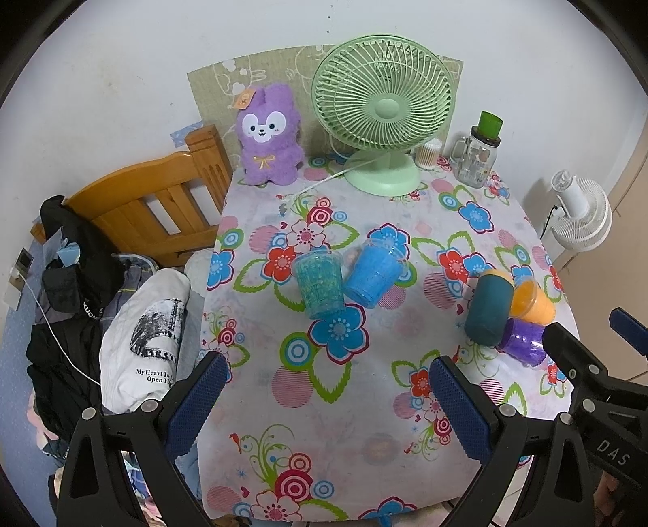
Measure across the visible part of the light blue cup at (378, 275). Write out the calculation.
Actual span ≈ 6.0 cm
Edge pixels: (356, 261), (392, 285)
Span in pixels = √((392 − 356)² + (285 − 261)²) = 43 px
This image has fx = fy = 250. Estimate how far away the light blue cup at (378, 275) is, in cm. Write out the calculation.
Depth = focal length × actual span ÷ span in pixels = 250 × 6.0 ÷ 43 = 34.9 cm
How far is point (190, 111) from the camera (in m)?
0.399
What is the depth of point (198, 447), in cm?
26.9
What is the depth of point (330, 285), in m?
0.327
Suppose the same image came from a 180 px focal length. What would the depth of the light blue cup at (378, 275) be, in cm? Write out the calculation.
Depth = focal length × actual span ÷ span in pixels = 180 × 6.0 ÷ 43 = 25.1 cm
